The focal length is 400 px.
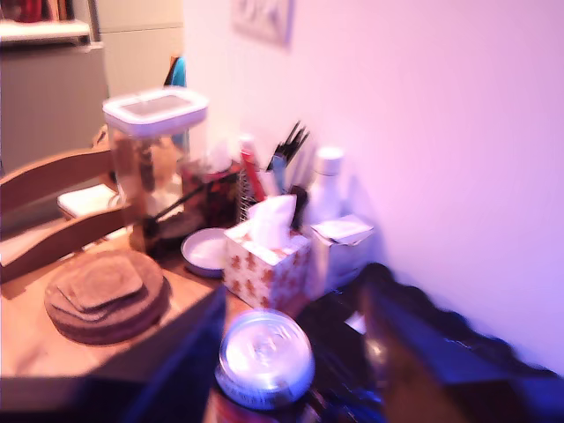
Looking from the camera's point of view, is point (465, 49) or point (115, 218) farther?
point (115, 218)

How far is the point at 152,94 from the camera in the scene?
2.289 feet

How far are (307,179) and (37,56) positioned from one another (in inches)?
50.05

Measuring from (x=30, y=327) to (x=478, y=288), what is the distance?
68.6 cm

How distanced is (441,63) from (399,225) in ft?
0.817

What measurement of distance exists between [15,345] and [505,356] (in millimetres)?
700

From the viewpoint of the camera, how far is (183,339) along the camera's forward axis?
93 mm

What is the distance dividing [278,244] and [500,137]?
353 mm

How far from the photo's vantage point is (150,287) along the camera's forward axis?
68.3 centimetres

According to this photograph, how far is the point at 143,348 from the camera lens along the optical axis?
8.9cm

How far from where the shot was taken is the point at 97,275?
667mm

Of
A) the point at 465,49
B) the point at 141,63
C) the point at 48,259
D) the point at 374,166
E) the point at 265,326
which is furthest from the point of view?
the point at 141,63

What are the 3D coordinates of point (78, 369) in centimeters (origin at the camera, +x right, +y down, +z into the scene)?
(-30.3, 22.6, 58.1)

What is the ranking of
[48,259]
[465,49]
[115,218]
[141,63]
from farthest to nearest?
1. [141,63]
2. [115,218]
3. [48,259]
4. [465,49]

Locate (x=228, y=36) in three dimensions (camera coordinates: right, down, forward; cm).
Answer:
(-11.8, -35.3, 79.8)

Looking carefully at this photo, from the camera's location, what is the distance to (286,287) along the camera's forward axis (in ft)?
2.279

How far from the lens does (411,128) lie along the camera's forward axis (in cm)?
57.5

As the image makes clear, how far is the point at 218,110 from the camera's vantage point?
907mm

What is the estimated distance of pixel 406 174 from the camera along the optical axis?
0.606 m

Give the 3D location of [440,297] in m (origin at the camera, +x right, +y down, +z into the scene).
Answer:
(0.239, 0.132, 0.629)

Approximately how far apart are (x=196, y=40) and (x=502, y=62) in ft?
2.124

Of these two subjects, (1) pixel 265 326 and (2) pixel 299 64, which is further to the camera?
(2) pixel 299 64
